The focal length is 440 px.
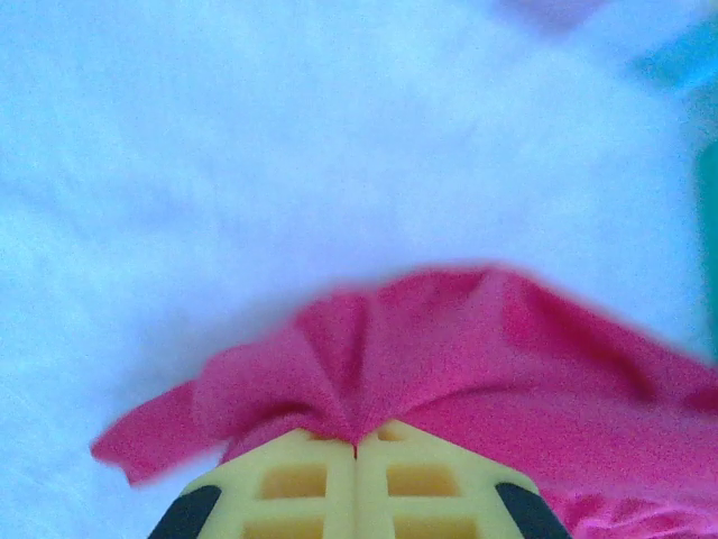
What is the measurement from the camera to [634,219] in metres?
0.441

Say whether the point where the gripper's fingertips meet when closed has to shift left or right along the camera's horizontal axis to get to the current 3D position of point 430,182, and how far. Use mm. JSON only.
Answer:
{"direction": "right", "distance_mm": 61}

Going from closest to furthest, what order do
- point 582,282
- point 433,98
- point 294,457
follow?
point 294,457, point 433,98, point 582,282

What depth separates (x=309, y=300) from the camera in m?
0.299

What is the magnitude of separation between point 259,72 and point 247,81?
12mm

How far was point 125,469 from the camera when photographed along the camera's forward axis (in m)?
0.238

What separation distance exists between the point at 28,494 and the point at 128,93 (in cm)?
23.2

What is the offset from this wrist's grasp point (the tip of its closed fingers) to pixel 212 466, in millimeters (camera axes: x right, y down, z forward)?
(-85, 82, 170)

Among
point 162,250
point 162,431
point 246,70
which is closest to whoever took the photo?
point 162,431

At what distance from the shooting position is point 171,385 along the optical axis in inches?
10.23

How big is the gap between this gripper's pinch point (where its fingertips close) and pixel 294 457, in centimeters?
2.4

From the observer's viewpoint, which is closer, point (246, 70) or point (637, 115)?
point (246, 70)

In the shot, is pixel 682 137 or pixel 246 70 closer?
pixel 246 70

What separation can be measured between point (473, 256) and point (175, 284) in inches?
8.89

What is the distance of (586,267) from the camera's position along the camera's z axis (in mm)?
406

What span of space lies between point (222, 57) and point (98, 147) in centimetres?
10.1

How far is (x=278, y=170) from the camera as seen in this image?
0.301 meters

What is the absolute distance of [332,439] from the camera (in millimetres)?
78

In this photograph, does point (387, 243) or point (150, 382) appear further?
point (387, 243)

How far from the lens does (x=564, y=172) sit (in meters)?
0.410

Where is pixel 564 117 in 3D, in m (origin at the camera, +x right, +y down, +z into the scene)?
(0.203, -0.147, 0.418)

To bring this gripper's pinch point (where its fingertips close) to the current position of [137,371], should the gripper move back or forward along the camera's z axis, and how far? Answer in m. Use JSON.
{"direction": "forward", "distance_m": 0.161}

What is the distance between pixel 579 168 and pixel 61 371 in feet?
1.456

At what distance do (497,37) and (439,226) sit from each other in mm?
194

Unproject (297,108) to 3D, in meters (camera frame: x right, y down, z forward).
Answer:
(-0.039, -0.115, 0.312)

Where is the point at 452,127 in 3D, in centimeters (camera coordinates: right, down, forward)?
(8.3, -11.9, 36.4)

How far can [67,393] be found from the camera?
9.41 inches
